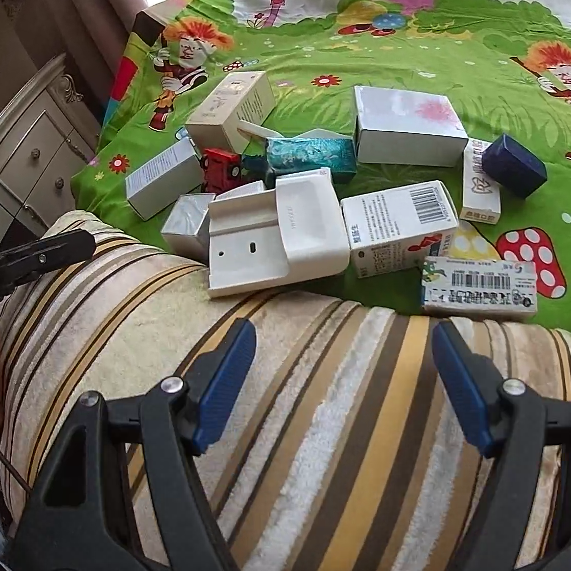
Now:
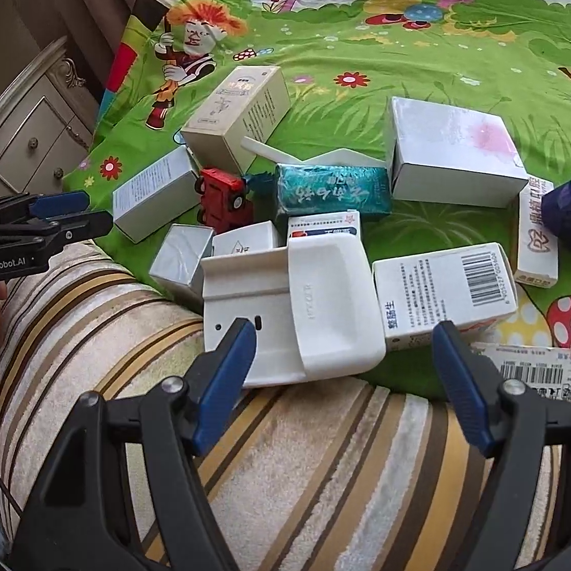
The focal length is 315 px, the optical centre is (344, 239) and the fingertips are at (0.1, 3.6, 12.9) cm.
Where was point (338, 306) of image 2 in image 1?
[313, 220]
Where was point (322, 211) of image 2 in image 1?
[301, 169]
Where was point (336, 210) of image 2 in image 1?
[312, 168]
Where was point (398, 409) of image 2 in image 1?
[366, 309]
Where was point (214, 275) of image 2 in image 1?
[217, 216]
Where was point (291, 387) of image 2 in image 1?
[278, 293]
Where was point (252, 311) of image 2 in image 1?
[248, 239]
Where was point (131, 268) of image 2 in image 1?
[140, 238]
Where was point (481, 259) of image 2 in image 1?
[426, 192]
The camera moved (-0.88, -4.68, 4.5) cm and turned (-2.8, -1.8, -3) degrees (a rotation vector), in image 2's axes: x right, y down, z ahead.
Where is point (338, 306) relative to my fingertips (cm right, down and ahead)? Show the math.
Same point in image 1: (313, 220)
Lens distortion: small
Corrected for the turn = (313, 220) rotated by (2.8, 1.8, 3) degrees = (324, 203)
Disparity in y = 203 - 306 = -103 px
Pixels from centre = 203 - 239 = -36 px
Depth = (focal length * move down - pixels from centre * move ahead) / disparity = (315 * (-4.68) - (-36) * 4.5) / (-103) = (-1474.2 - (-162)) / (-103) = -1312.2 / (-103) = 12.7 cm
Right of the camera = (x - centre x) * depth / focal length = (338 - 344) * 12.7 / 315 = -0.2 cm
Down from the camera = (y - centre y) * depth / focal length = (306 - 239) * 12.7 / 315 = 2.7 cm
From the fingertips = (right, down, depth) - fingertips = (-0.2, 2.7, 12.7) - (0.1, 3.6, 12.9) = (-0.3, -0.9, -0.2) cm
If I closed now, would that point be between the fingertips? yes
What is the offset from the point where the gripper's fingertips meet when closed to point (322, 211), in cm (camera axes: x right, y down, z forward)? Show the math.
Same point in image 1: (301, 169)
Lens distortion: small
Corrected for the turn = (301, 169) rotated by (2.8, 1.8, 3) degrees = (315, 151)
Disparity in y = 151 - 211 = -60 px
Pixels from centre = 151 - 239 = -88 px
Depth = (focal length * move down - pixels from centre * move ahead) / disparity = (315 * (-4.68) - (-88) * 4.5) / (-60) = (-1474.2 - (-396)) / (-60) = -1078.2 / (-60) = 18.0 cm
Right of the camera = (x - centre x) * depth / focal length = (322 - 344) * 18.0 / 315 = -1.3 cm
Down from the camera = (y - centre y) * depth / focal length = (211 - 239) * 18.0 / 315 = -1.6 cm
From the fingertips = (right, down, depth) - fingertips = (-1.3, -1.6, 18.0) - (0.1, 3.6, 12.9) = (-1.4, -5.2, 5.1) cm
If I closed now, would that point be between the fingertips? no
